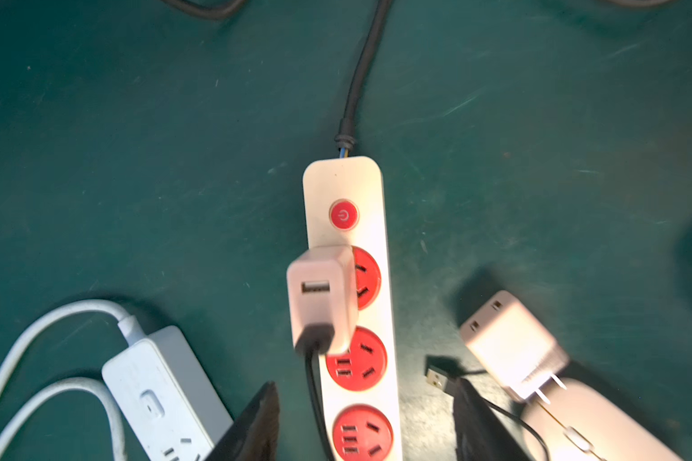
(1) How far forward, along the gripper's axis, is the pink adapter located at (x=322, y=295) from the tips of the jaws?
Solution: Estimated 38 mm.
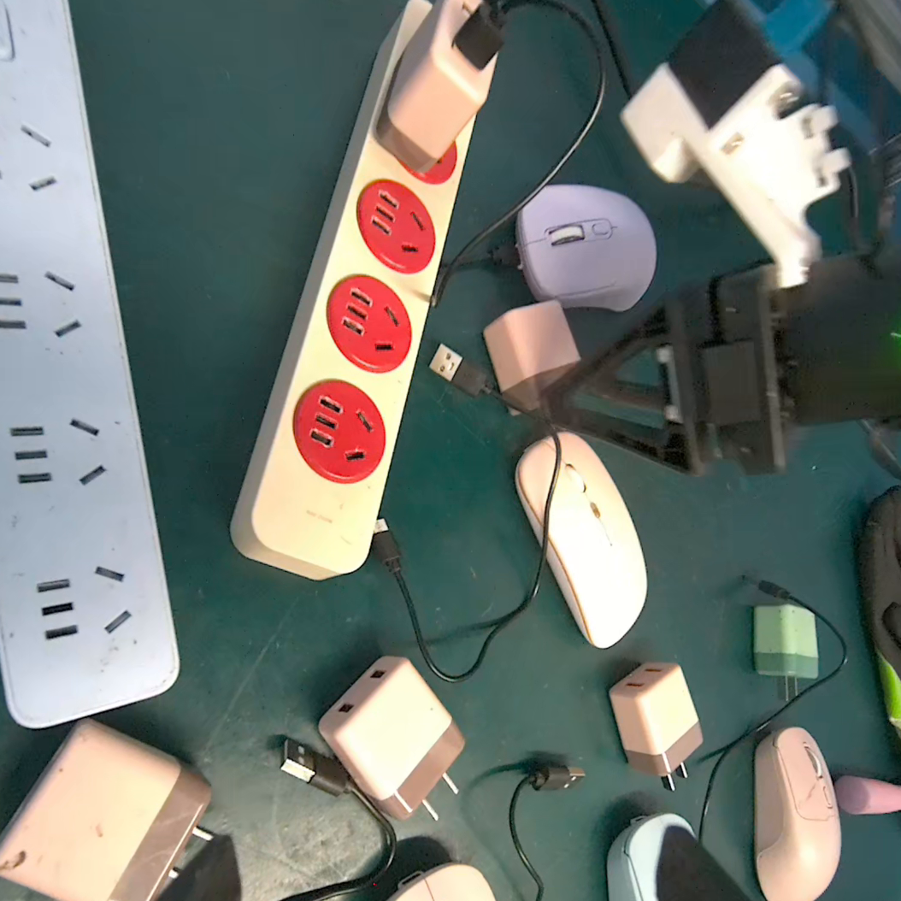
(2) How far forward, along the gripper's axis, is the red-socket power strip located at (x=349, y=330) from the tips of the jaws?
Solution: Estimated 162 mm.
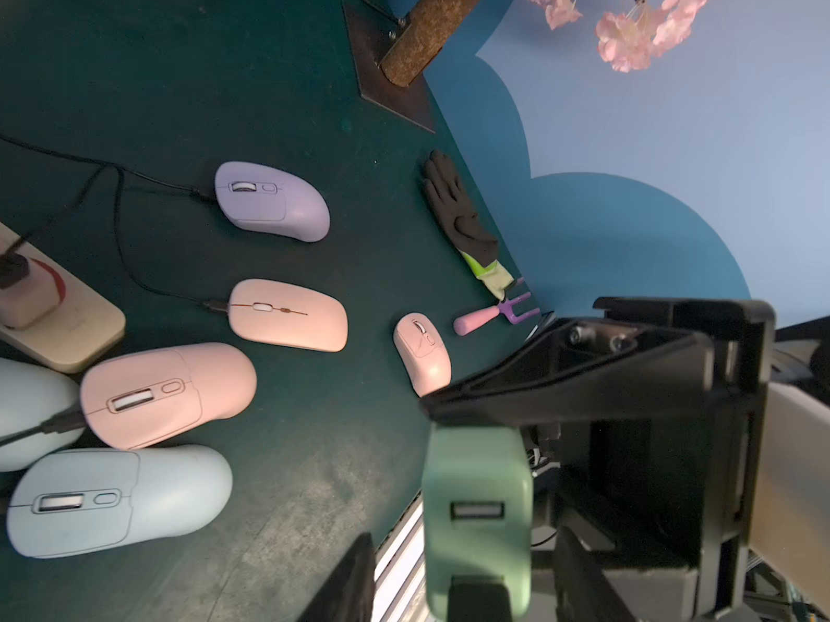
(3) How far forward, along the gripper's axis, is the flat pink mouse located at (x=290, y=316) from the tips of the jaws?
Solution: Estimated 236 mm.
